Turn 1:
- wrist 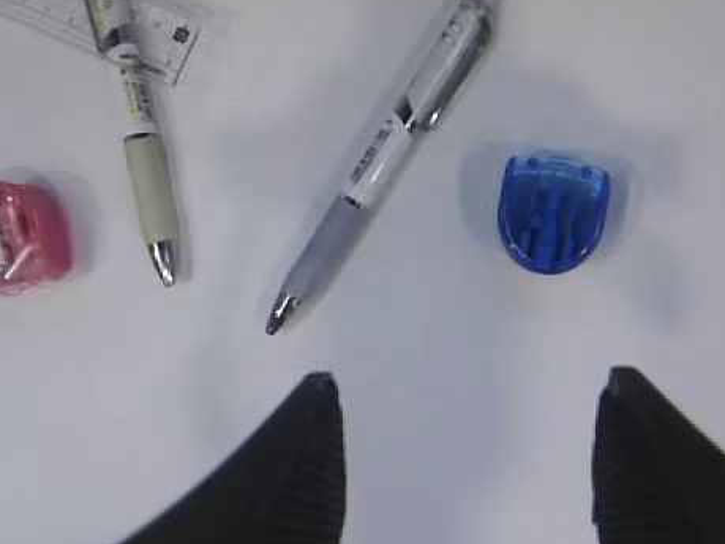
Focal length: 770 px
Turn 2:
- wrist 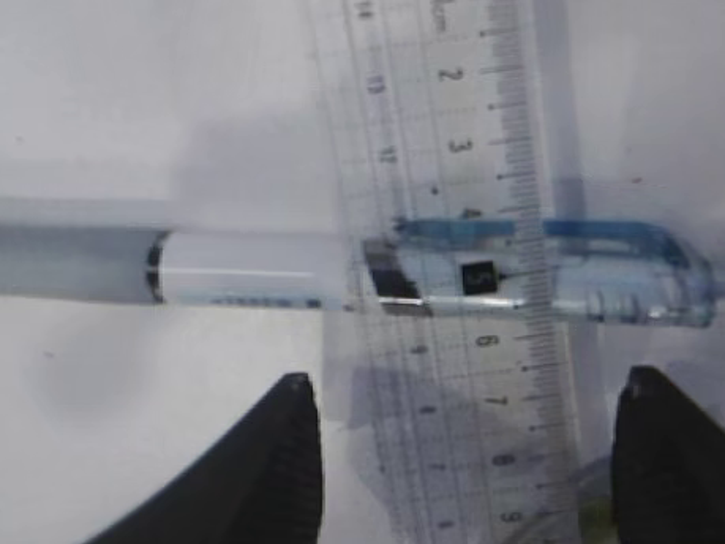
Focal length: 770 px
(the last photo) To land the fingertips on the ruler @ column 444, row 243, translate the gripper 3 mm to the left, 22 mm up and 7 mm forward.
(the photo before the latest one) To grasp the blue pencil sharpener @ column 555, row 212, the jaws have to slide right.
